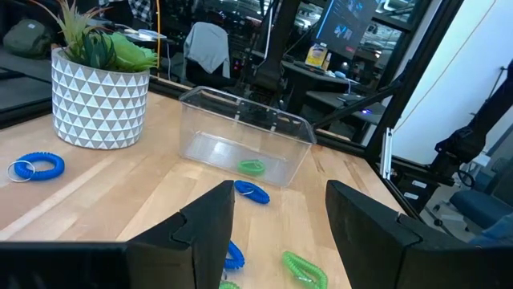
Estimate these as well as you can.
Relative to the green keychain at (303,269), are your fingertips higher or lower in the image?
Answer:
In the image, the fingertips appear higher than the green keychain at (303,269).
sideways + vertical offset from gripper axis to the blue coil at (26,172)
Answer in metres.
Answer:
The in-plane displacement from the gripper axis to the blue coil at (26,172) amounts to 0.287 m to the left and 0.077 m down.
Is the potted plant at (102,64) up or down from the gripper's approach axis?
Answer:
To aim directly at the potted plant at (102,64), the end effector must shift, in its own frame, up.
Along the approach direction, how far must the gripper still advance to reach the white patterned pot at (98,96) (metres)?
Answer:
Approximately 0.271 m.
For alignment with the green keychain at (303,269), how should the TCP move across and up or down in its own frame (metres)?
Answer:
The gripper should go 0.043 m to the right and 0.186 m down.
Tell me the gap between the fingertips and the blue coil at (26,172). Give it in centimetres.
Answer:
Looks like 34.6 cm.
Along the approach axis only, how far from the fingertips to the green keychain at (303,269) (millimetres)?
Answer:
About 144 mm along the axis.
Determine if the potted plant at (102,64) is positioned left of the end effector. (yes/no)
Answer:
Yes.
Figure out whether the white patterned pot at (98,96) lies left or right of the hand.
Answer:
Easy: left.
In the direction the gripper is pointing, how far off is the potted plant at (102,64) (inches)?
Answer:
Something like 11.0 in.
